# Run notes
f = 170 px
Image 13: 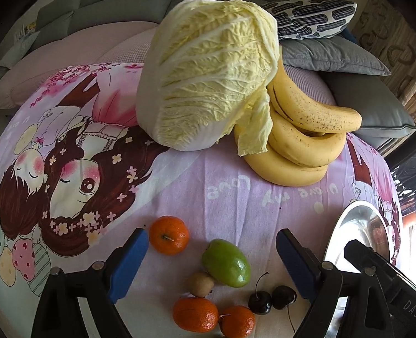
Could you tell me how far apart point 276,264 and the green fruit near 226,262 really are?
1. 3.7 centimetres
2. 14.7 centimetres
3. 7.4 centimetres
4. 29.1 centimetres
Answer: 3.
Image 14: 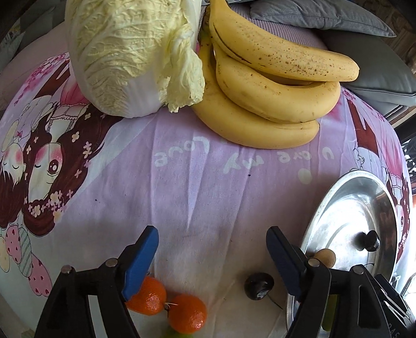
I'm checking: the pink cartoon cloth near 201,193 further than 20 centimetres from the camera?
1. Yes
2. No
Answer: 2.
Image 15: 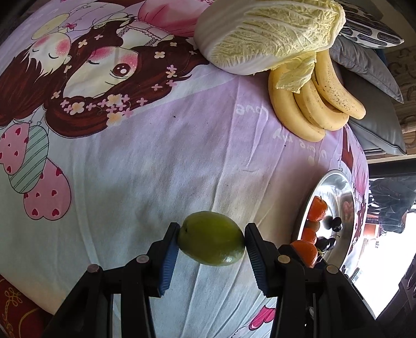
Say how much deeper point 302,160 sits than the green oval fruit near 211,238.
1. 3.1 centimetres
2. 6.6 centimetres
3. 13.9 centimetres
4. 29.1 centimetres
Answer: 3.
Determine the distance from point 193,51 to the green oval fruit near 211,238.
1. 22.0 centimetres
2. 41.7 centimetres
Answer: 1.
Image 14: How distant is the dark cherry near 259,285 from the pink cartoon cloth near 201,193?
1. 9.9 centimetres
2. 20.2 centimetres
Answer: 1.
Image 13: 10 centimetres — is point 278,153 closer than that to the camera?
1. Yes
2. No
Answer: 2.
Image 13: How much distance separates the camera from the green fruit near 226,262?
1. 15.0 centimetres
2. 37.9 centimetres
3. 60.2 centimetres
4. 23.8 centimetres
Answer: 1.
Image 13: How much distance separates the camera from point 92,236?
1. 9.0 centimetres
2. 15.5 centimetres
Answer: 2.
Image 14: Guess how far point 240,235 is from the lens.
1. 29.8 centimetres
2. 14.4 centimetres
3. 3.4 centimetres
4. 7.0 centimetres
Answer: 2.
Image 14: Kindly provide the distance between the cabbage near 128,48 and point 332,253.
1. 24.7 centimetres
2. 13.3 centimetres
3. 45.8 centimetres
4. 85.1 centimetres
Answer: 1.
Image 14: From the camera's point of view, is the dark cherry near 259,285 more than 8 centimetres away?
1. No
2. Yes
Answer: 2.
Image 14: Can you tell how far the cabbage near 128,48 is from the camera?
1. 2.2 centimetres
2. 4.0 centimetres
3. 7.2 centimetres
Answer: 3.
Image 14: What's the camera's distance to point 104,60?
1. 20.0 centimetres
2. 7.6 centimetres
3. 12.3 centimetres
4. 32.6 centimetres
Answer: 2.
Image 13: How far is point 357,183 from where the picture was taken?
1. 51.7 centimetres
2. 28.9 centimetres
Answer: 2.
